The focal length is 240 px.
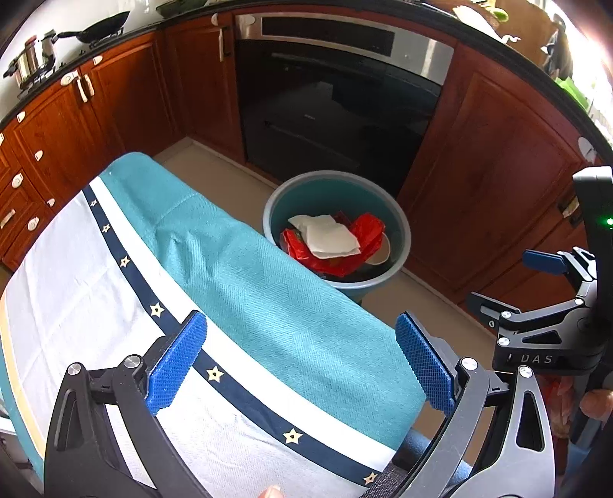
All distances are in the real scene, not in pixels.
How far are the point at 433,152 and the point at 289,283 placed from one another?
40.7cm

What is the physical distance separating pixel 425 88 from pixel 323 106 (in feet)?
0.846

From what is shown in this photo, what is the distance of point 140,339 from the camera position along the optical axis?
0.178 meters

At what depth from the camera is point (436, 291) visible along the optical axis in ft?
2.187

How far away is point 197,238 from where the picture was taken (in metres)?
0.244

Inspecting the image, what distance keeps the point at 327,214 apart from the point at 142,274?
0.349 meters

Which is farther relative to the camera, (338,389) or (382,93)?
(382,93)

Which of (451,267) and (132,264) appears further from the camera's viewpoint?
(451,267)

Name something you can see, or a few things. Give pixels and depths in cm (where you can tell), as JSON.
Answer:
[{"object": "teal trash bin", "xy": [398, 245]}, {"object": "oven", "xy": [336, 107], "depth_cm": 48.1}, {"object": "white paper napkin", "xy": [325, 235], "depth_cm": 35.3}, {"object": "red wrapper", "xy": [367, 233], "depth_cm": 34.8}]

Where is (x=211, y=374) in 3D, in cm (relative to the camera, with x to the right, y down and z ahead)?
(-7.6, 10.7, 17.0)

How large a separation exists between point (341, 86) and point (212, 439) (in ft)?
2.028

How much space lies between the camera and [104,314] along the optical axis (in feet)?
0.608

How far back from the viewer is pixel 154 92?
0.754m

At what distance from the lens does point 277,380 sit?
173mm

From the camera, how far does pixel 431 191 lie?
46.7 cm

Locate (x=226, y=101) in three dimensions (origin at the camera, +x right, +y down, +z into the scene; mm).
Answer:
(-264, -523, 697)

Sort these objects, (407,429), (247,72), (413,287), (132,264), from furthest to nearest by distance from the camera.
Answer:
1. (413,287)
2. (247,72)
3. (132,264)
4. (407,429)

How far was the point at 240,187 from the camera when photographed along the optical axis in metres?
0.951
